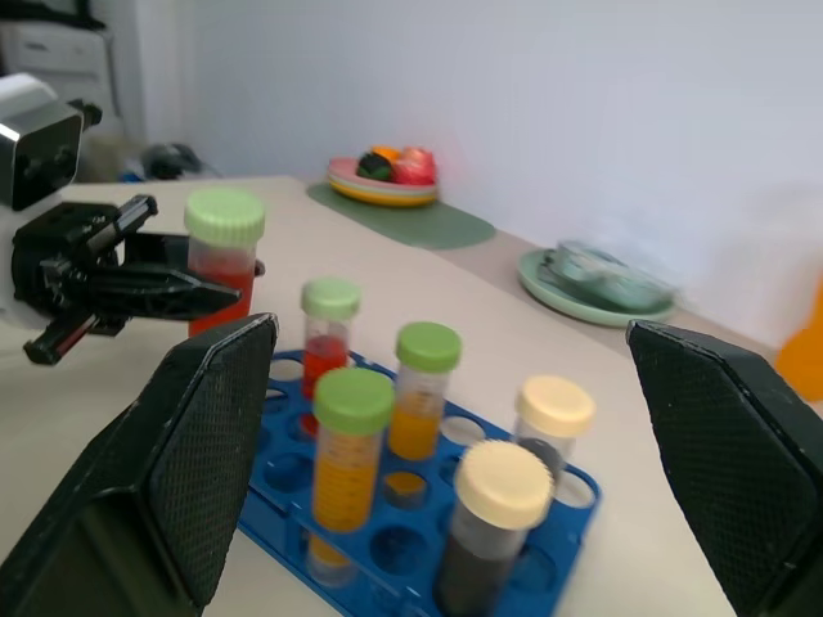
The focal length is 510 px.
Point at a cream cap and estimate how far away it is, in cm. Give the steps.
Position in the image: (504, 485)
Edges: (460, 463), (549, 507)
Apparent span = sqrt((549 - 460)^2 + (507 - 463)^2) = 99 px
True span: about 3.5 cm
Distance = focal length * true span / apparent span = 510 * 3.5 / 99 = 18.0 cm
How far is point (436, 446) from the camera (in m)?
0.301
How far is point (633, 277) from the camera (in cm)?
56.7
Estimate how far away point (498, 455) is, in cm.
19.6
